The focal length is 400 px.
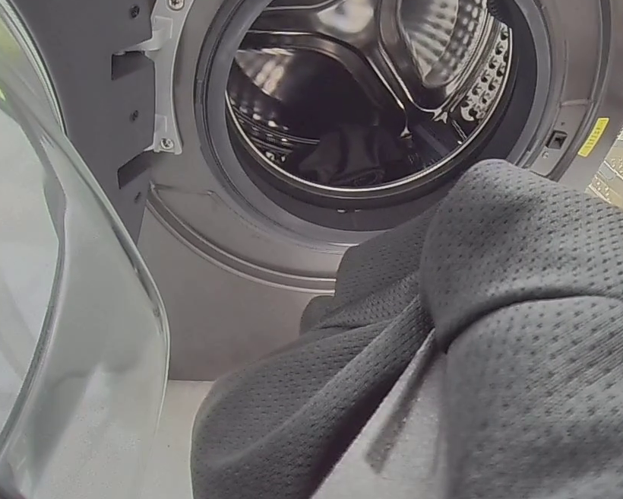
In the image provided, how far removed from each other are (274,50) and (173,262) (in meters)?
0.323

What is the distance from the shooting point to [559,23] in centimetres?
25.6

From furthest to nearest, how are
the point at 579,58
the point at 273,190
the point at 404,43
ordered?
the point at 404,43 > the point at 273,190 > the point at 579,58

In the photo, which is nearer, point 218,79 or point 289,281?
point 218,79

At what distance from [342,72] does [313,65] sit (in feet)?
0.154

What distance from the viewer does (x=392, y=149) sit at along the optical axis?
511mm

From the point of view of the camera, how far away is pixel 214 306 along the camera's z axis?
1.573ft

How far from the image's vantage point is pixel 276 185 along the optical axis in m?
0.426

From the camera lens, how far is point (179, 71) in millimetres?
279

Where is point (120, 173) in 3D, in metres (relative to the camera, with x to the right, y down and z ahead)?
(-0.126, -0.041, 0.262)

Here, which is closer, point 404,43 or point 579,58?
point 579,58

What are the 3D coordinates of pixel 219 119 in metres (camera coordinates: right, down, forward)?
(-0.076, -0.096, 0.311)

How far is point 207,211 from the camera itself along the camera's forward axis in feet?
1.259

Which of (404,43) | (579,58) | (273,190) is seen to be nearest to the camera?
(579,58)

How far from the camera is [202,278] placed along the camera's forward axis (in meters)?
0.440

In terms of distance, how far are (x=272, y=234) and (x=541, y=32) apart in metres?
0.321

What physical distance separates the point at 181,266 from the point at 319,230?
0.144m

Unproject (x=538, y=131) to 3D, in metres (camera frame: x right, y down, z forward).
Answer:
(0.228, -0.114, 0.346)

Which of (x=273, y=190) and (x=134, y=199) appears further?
(x=273, y=190)

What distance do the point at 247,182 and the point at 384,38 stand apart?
336 mm

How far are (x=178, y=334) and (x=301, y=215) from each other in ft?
0.759

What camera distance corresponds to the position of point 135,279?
0.180 meters

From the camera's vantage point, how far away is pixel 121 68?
0.215 meters
